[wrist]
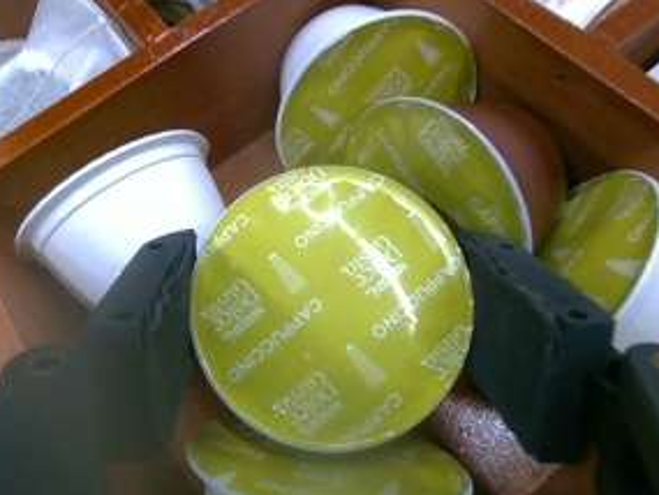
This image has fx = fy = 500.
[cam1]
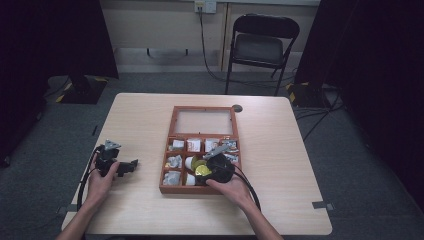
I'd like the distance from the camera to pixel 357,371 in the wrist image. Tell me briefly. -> Around 8.2 centimeters.
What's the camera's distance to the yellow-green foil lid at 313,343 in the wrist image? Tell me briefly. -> That's 8.2 centimeters.
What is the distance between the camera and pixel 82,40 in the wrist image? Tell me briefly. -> Pixel 82,40 in the wrist image sits about 12.5 centimeters away.
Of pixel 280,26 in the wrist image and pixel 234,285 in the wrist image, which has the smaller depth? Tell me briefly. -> The nearer one is pixel 234,285 in the wrist image.
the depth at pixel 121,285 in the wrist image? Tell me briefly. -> 7.4 centimeters.
